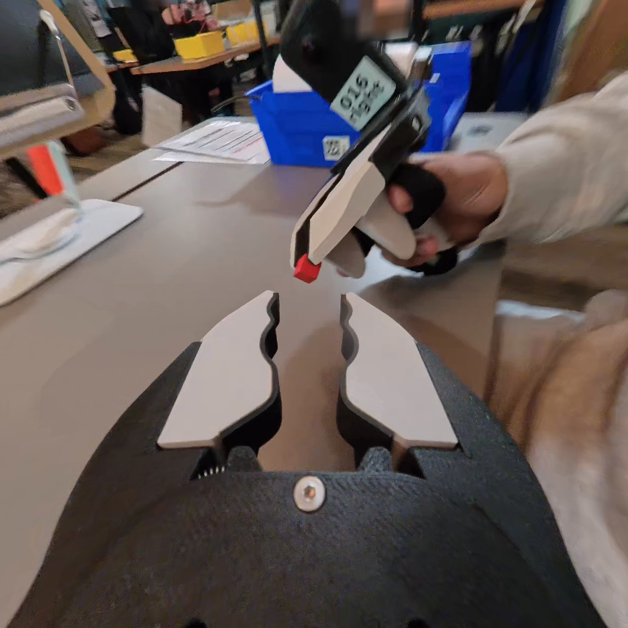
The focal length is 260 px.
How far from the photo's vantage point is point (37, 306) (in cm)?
29.4

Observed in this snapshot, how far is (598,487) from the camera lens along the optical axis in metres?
0.158

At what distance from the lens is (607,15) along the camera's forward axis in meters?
1.582

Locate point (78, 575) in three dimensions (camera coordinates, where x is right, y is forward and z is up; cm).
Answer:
(-3.9, 4.3, -4.3)

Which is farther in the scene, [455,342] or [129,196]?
[129,196]

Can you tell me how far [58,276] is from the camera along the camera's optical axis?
329 millimetres

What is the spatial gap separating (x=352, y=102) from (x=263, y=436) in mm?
230

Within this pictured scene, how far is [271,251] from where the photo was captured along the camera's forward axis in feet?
1.008

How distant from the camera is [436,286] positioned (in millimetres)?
242

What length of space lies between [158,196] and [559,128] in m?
0.523

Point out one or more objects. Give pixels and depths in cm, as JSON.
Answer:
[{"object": "grey table", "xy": [170, 254], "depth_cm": 32.9}, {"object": "blue bin", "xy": [299, 136], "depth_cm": 41.0}, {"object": "small red cube", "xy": [307, 268], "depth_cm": 13.3}]

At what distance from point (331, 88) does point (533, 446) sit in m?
0.295

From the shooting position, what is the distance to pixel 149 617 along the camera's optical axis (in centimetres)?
3.7

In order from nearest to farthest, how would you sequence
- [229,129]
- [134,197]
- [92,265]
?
[92,265], [134,197], [229,129]

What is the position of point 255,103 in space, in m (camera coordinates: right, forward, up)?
(-0.088, 0.396, 0.317)

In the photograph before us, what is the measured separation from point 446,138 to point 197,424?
42.1cm

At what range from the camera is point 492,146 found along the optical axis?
406 millimetres

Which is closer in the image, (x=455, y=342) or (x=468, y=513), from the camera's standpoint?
(x=468, y=513)
